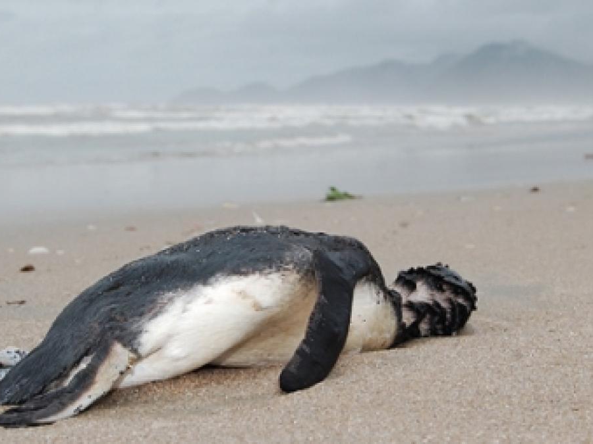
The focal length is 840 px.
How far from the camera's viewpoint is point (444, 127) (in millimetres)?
31042

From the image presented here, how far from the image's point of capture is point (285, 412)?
3.04 metres

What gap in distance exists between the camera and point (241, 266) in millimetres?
3404

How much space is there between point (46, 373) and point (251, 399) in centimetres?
81

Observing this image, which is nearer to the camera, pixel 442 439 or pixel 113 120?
pixel 442 439

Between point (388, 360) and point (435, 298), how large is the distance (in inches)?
26.9

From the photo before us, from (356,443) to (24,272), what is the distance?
5028mm

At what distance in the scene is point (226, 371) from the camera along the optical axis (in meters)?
3.58

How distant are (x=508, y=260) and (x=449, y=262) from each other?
473 millimetres

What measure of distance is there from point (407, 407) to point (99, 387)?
1.15 meters

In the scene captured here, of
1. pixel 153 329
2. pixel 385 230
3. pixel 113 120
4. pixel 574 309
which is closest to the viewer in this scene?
pixel 153 329

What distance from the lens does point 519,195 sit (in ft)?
36.8

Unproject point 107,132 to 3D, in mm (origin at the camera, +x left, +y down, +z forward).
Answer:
(5910, -2806, 26387)

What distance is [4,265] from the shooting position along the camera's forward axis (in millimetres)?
7473

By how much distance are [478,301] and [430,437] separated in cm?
270

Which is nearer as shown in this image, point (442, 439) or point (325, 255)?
point (442, 439)

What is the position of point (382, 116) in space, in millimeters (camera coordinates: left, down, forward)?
(-3746, -4591, 36426)

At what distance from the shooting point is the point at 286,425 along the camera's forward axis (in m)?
2.92

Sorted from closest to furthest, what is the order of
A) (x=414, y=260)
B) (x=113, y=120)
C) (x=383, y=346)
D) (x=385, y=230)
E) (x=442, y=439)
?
(x=442, y=439), (x=383, y=346), (x=414, y=260), (x=385, y=230), (x=113, y=120)

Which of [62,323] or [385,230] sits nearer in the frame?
[62,323]

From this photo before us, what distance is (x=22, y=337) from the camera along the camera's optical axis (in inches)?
189

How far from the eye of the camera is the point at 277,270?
3403 mm

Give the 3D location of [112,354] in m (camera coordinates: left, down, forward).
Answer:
(0.69, 0.50, 3.19)
